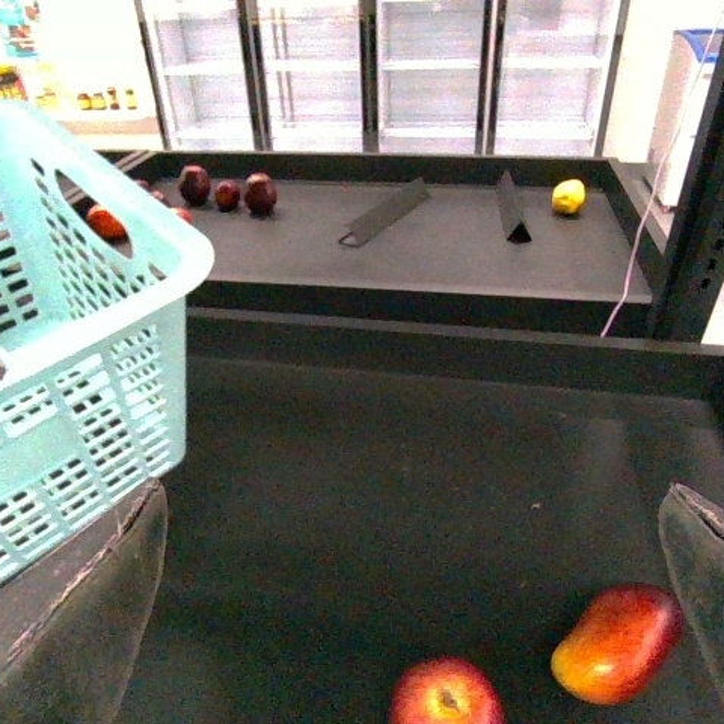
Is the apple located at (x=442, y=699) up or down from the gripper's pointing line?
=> down
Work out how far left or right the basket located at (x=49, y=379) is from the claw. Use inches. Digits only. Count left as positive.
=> 6.2
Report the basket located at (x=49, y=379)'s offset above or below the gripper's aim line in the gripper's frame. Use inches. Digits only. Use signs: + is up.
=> -3.0
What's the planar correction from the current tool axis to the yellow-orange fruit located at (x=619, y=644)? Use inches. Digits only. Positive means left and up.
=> (-7.0, -12.7)
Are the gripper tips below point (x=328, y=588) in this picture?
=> No
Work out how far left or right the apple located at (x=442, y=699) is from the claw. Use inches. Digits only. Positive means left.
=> -1.8
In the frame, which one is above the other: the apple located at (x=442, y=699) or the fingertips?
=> The fingertips
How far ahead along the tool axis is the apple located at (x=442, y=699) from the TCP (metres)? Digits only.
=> 0.161
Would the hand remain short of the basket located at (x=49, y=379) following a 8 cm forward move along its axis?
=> Yes
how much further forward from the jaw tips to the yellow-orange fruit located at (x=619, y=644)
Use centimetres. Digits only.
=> 20.0
